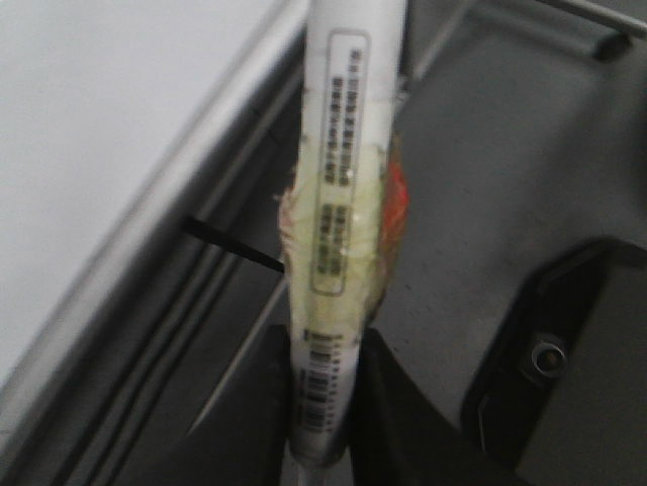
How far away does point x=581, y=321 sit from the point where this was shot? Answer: The range from the camera to point x=581, y=321 is 79.8 cm.
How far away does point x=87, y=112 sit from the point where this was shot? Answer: The range from the camera to point x=87, y=112 is 22.5 cm.
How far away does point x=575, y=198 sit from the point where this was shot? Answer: The range from the camera to point x=575, y=198 is 100.4 cm.
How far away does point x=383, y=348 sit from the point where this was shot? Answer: The range from the camera to point x=383, y=348 is 10.3 cm.
